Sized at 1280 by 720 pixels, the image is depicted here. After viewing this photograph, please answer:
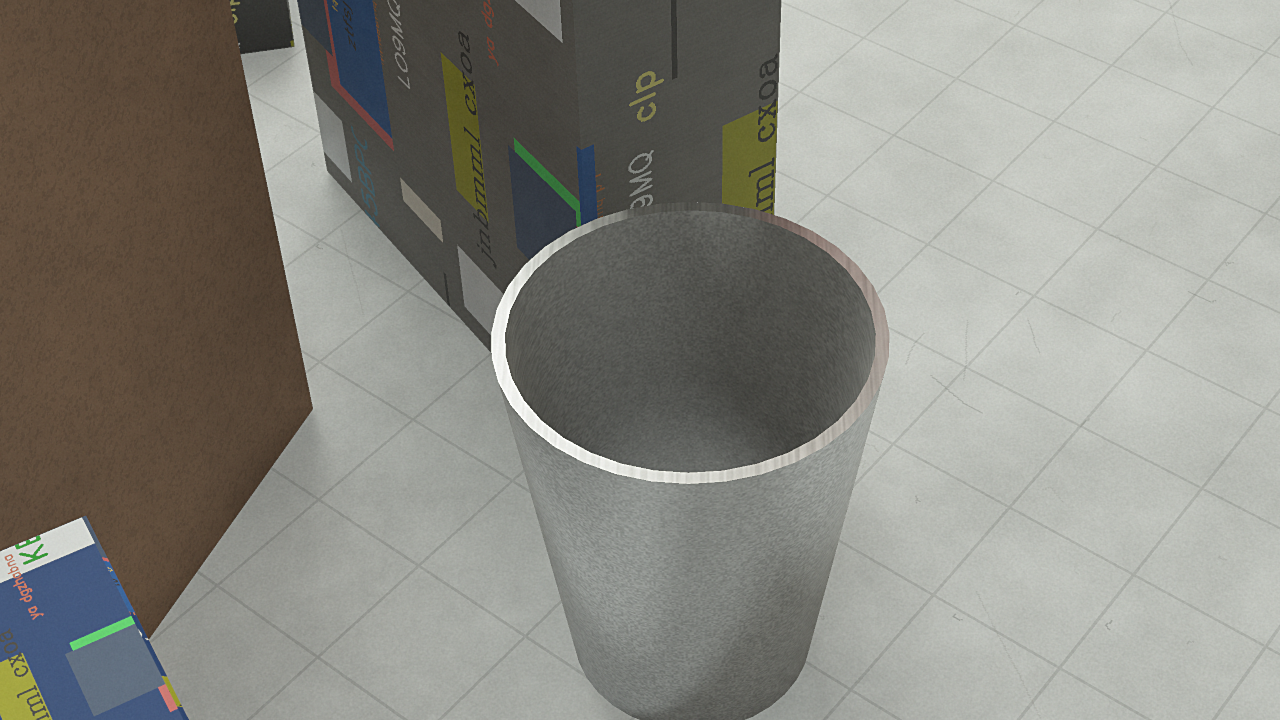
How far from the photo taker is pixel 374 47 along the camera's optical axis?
56.0 centimetres

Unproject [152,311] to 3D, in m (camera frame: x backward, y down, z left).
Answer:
(-0.477, -0.012, 0.116)

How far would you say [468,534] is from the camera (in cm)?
54.0

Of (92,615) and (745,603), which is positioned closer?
(92,615)

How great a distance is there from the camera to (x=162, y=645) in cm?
51.7

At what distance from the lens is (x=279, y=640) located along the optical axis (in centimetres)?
51.7

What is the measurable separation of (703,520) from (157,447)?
15.4 centimetres

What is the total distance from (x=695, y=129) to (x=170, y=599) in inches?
7.26

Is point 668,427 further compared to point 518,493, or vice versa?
point 518,493

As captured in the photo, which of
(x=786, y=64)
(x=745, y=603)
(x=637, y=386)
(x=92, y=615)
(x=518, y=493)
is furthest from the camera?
(x=786, y=64)

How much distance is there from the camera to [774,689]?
19.40 inches

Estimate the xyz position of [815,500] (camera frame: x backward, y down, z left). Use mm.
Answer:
(-431, 30, -38)

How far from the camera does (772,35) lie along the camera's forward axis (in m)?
0.486

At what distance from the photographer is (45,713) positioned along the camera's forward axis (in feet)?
0.994

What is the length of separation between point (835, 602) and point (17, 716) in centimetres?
26.3

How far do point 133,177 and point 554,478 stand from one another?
4.74 inches

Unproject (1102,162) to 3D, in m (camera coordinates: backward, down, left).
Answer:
(-0.642, -0.063, -0.149)

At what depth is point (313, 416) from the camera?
0.572m

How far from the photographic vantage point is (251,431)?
542mm

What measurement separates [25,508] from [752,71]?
0.655 feet

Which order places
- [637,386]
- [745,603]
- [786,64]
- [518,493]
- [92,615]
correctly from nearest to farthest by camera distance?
1. [92,615]
2. [745,603]
3. [637,386]
4. [518,493]
5. [786,64]

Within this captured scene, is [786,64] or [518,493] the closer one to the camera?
[518,493]

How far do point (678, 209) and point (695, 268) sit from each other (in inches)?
0.68
